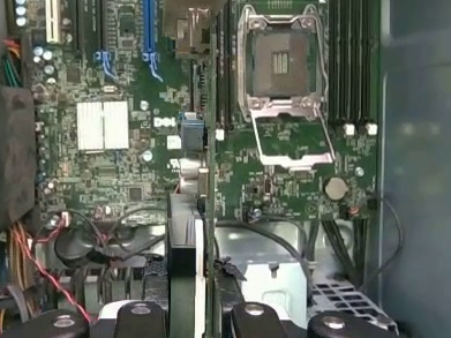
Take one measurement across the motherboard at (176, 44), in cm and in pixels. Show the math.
True size ~ 31.1 cm
Endpoints: (23, 44), (377, 44)
Size in pixels = 377 - 23 = 354 px
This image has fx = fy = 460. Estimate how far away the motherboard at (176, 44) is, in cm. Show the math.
Depth = focal length * true size / size in pixels = 460 * 31.1 / 354 = 40.4 cm
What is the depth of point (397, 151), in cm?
38.3
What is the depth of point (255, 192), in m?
0.403
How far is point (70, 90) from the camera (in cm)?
39.7
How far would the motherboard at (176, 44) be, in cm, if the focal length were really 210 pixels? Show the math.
Depth = focal length * true size / size in pixels = 210 * 31.1 / 354 = 18.4 cm
